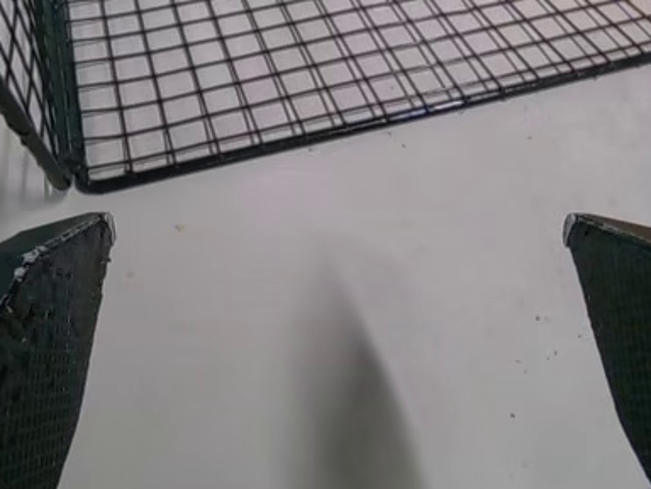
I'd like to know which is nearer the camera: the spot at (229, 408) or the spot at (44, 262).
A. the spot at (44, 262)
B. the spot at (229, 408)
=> A
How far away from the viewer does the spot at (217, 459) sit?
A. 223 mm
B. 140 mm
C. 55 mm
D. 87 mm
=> B
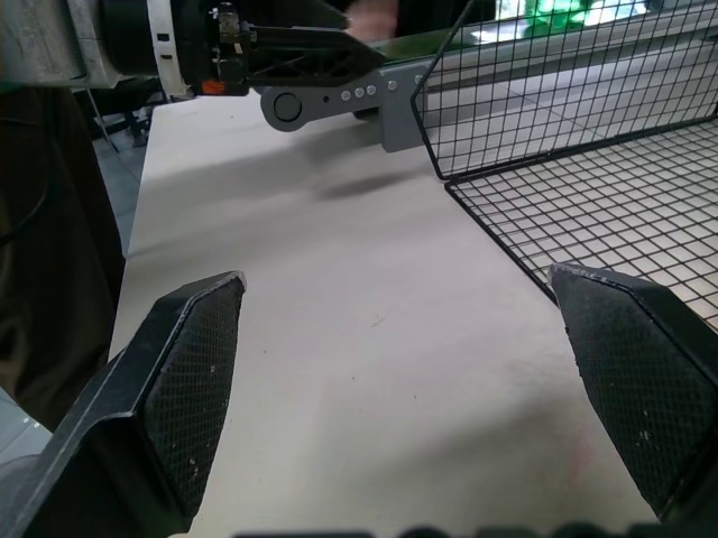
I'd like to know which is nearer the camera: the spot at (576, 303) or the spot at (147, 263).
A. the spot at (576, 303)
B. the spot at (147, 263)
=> A
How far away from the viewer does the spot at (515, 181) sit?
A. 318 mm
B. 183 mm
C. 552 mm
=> A
